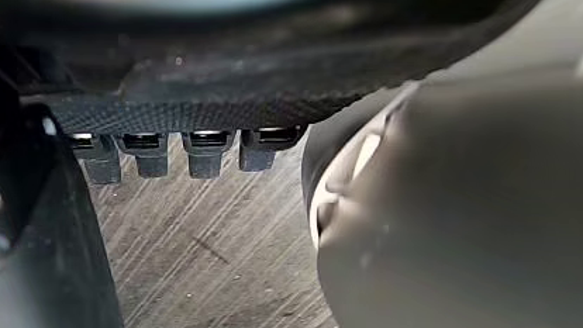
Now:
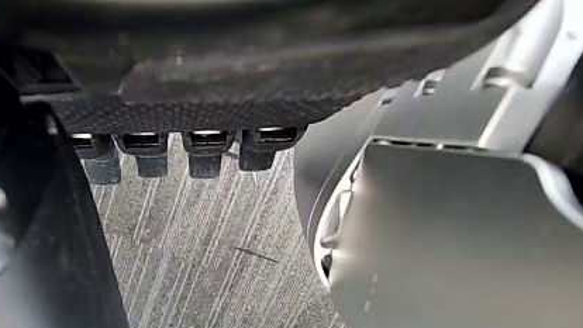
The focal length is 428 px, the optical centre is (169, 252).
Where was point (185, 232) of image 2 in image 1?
[150, 208]
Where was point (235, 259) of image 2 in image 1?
[190, 248]
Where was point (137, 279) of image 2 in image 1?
hidden
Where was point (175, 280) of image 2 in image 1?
[127, 249]
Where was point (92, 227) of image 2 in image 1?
on the gripper
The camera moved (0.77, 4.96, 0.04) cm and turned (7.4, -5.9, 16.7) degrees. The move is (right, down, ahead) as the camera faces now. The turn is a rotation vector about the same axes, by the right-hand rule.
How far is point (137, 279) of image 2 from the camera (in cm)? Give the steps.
Match in image 1: hidden, so can't triangulate
Depth by eye ≈ 71.8 cm
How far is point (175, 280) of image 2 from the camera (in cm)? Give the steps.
Match in image 1: (127, 249)
Lens distortion: small
Corrected for the turn = (127, 249) rotated by (-7.4, 5.9, -16.7) degrees = (179, 310)
Shift in y = 310 − 280 = 30 px
Pixels from centre = 310 − 252 = 58 px
Depth = (focal length × move down − pixels from centre × move ahead) ÷ shift = (428 × 4.96 − 58 × 0.04) ÷ 30 = (2122.88 − 2.32) ÷ 30 = 2120.56 ÷ 30 = 70.7 cm
